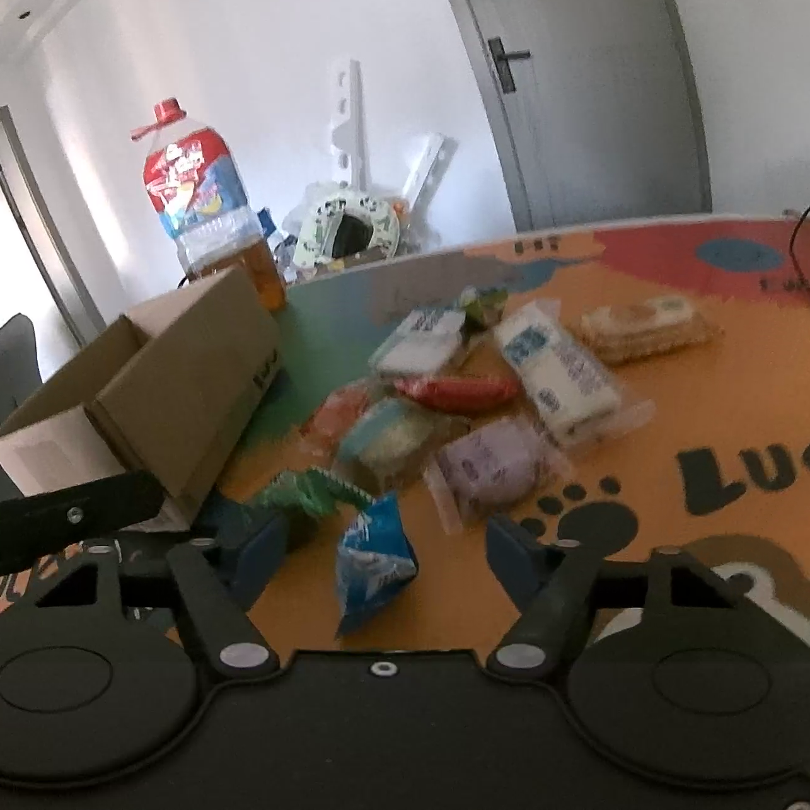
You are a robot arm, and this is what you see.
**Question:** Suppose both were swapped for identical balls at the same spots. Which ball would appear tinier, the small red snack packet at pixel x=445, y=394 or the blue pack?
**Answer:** the small red snack packet

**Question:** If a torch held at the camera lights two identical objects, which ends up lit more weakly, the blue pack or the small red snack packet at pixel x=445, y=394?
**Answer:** the small red snack packet

